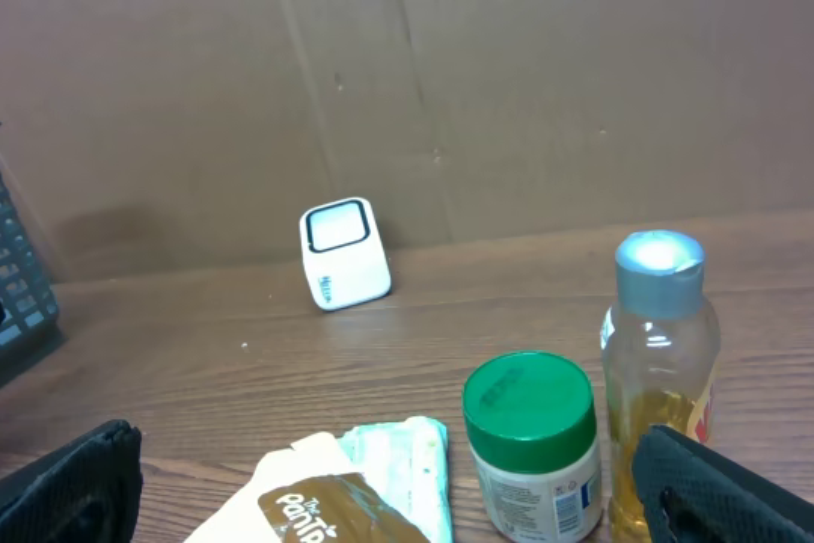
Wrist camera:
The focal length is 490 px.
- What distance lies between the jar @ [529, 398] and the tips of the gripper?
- 6.4 inches away.
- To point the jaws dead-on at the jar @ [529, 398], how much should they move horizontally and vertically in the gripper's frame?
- Go 2.4 inches to the right and 3.4 inches down.
